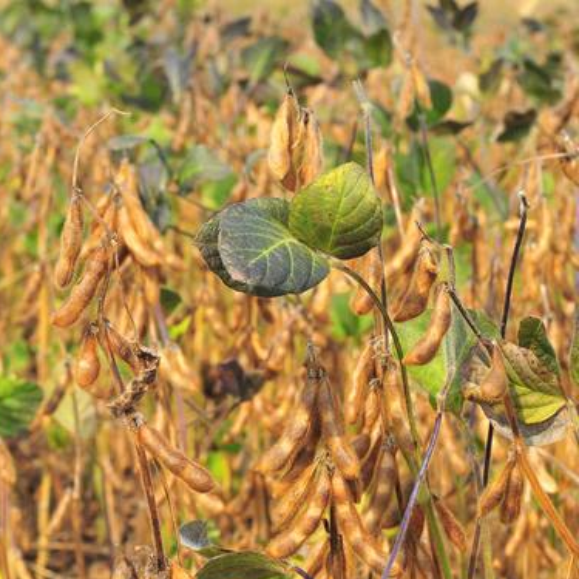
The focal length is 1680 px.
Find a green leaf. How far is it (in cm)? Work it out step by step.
Location: (260, 250)
Endpoints: (204, 224), (323, 278)
Size in the image = sqrt((323 - 204)**2 + (278 - 224)**2) = 131 px
Physical size ~ 4.9 cm
Distance from the camera = focal length * physical size / size in the image = 1680 * 4.9 / 131 = 62.8 cm
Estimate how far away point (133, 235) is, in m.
0.805
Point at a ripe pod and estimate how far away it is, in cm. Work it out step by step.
Location: (70, 243)
Endpoints: (62, 286), (77, 195)
Size in the image = sqrt((77 - 62)**2 + (286 - 195)**2) = 92 px
Physical size ~ 3.8 cm
Distance from the camera = focal length * physical size / size in the image = 1680 * 3.8 / 92 = 69.4 cm
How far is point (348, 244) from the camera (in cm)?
64.8
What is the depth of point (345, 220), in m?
0.638
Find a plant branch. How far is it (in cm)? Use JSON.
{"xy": [502, 332], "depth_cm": 69.5}
